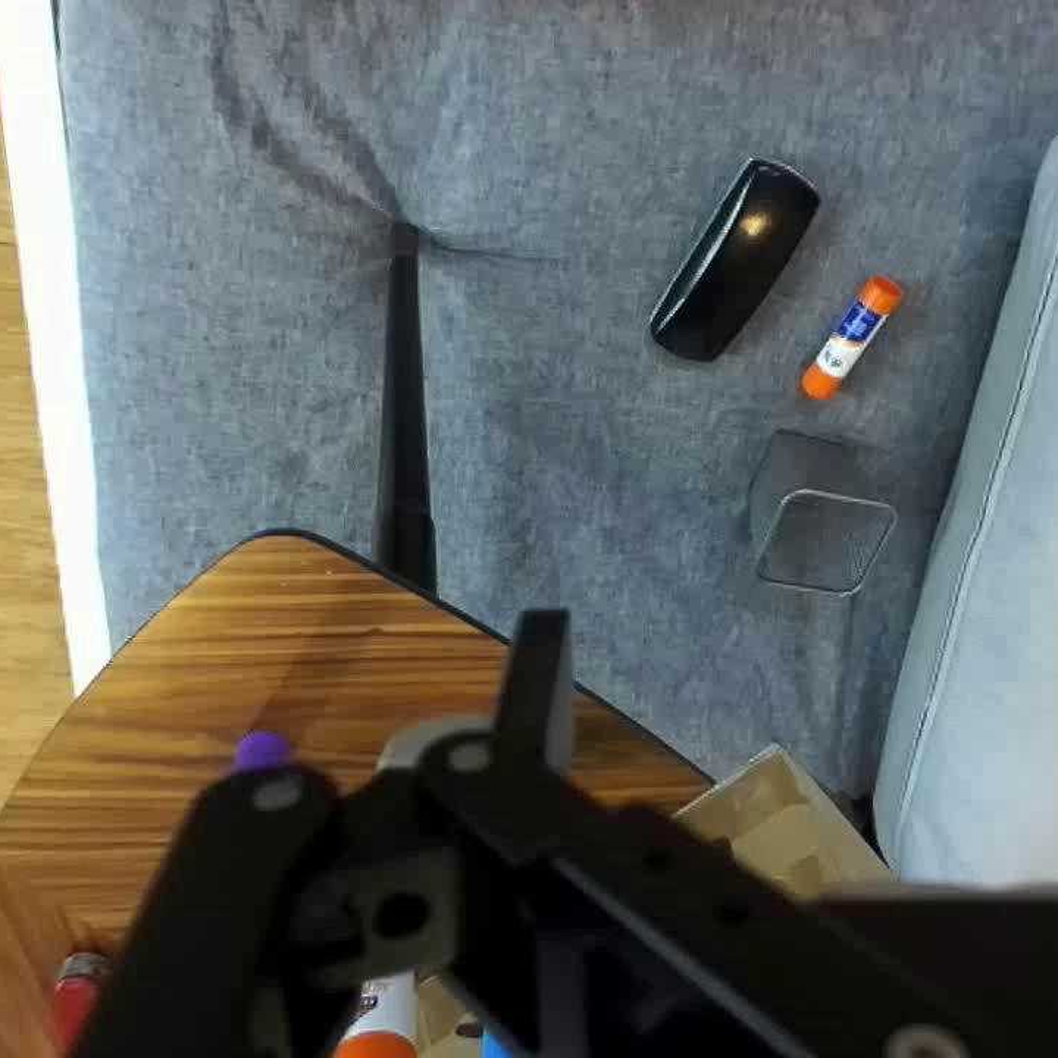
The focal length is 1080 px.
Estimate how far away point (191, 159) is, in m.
0.684
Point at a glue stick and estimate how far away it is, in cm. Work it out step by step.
Pixel: (879, 296)
Edge pixels: (809, 394), (889, 281)
Apparent size = √((889 − 809)² + (394 − 281)²) = 138 px
True size ≈ 10.1 cm
Depth = focal length × true size ÷ apparent size = 1080 × 10.1 ÷ 138 = 79.0 cm
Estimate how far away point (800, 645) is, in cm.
95.0
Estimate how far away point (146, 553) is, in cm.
81.1
